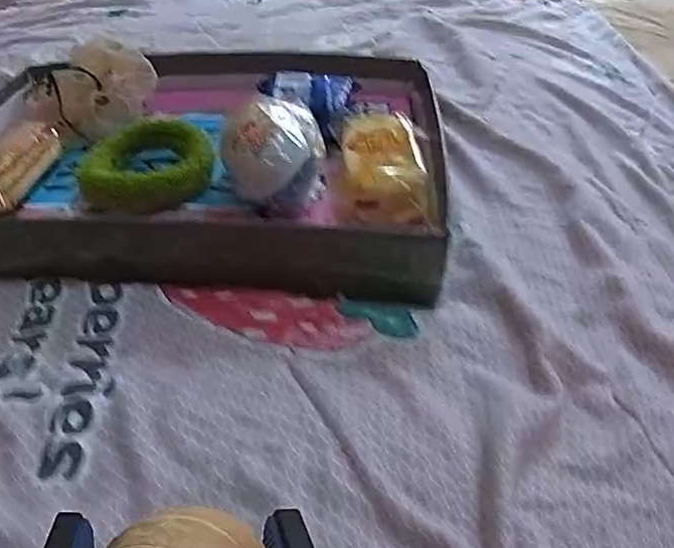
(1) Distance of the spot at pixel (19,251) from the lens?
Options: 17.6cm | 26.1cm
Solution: 26.1cm
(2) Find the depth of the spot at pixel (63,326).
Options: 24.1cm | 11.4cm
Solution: 24.1cm
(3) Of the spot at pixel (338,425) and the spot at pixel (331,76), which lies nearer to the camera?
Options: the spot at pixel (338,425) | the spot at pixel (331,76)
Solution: the spot at pixel (338,425)
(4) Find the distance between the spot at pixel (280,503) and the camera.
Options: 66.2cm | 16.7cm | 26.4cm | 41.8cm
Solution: 16.7cm
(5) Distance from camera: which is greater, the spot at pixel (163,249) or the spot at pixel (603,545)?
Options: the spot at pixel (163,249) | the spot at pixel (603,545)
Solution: the spot at pixel (163,249)
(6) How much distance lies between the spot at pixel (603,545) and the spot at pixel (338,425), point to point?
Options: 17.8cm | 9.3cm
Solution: 9.3cm
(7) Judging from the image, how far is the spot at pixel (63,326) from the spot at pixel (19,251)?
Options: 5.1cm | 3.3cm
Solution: 5.1cm
